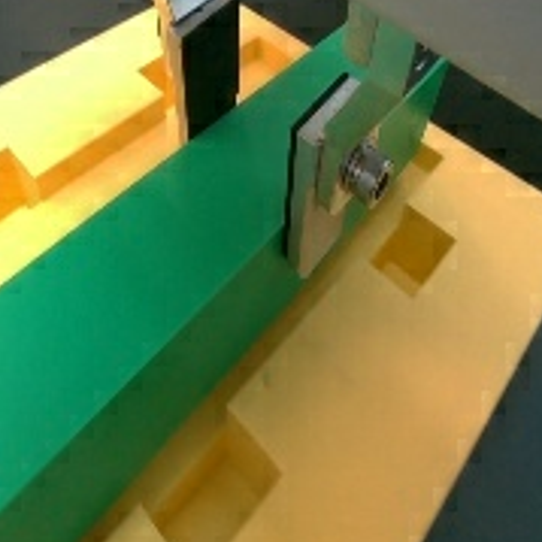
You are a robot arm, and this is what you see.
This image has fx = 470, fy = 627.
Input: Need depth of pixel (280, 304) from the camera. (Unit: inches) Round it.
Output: 6 in
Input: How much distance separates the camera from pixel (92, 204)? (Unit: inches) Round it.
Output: 8 in
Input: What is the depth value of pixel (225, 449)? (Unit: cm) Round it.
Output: 15 cm
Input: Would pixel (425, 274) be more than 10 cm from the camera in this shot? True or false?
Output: true
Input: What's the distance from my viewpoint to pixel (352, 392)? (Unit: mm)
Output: 148 mm
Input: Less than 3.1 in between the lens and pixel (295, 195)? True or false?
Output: false
